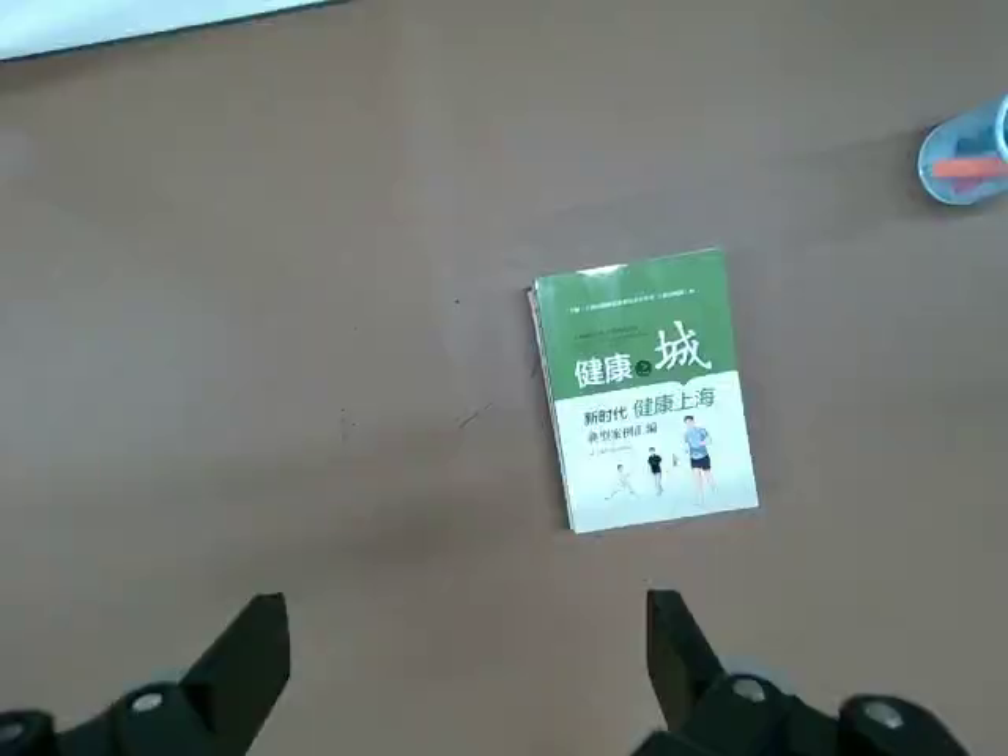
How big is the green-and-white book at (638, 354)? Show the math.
True size ≈ 24.0 cm
Endpoints: (624, 264), (664, 520)
Size in pixels = √((664 − 624)² + (520 − 264)²) = 259 px
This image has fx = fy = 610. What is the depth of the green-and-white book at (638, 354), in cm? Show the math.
Depth = focal length × true size / size in pixels = 610 × 24.0 / 259 = 56.5 cm
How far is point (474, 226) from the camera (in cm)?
59.5
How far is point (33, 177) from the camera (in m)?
0.593
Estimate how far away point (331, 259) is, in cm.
59.7
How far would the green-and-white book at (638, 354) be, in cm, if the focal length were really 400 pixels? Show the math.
Depth = focal length × true size / size in pixels = 400 × 24.0 / 259 = 37.1 cm
